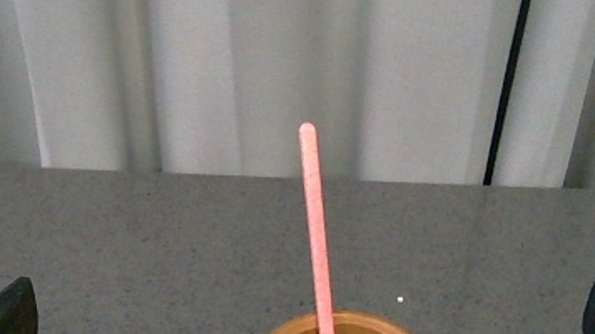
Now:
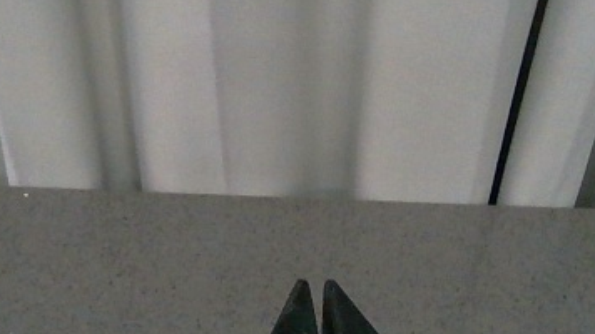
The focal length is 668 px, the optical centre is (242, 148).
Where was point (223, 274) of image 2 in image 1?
[238, 240]
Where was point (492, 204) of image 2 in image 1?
[486, 184]
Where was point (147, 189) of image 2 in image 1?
[168, 170]
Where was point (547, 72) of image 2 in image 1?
[532, 60]
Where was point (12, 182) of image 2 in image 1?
[45, 164]
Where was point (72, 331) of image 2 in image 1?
[103, 285]
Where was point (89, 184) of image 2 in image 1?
[115, 166]
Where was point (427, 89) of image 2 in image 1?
[423, 75]
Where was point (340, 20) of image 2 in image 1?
[344, 13]
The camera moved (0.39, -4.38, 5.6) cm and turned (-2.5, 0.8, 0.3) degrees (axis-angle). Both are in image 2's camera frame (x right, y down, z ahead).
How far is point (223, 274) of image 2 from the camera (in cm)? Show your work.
Same point in image 1: (238, 240)
Lens distortion: small
Corrected for the turn = (238, 240) rotated by (2.5, -0.8, -0.3) degrees = (229, 211)
Parallax in y = 211 − 274 = -63 px
Pixels from centre = 211 − 148 = 63 px
Depth = (focal length × move down − pixels from centre × move ahead) / parallax = (668 × (-4.38) − 63 × 5.6) / (-63) = (-2925.84 − 352.8) / (-63) = -3278.64 / (-63) = 52.0 cm
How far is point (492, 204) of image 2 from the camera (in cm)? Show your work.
Same point in image 1: (486, 184)
Lens distortion: small
Corrected for the turn = (486, 184) rotated by (2.5, -0.8, -0.3) degrees = (475, 153)
Parallax in y = 153 − 204 = -51 px
Pixels from centre = 153 − 148 = 5 px
Depth = (focal length × move down − pixels from centre × move ahead) / parallax = (668 × (-4.38) − 5 × 5.6) / (-51) = (-2925.84 − 28) / (-51) = -2953.84 / (-51) = 57.9 cm
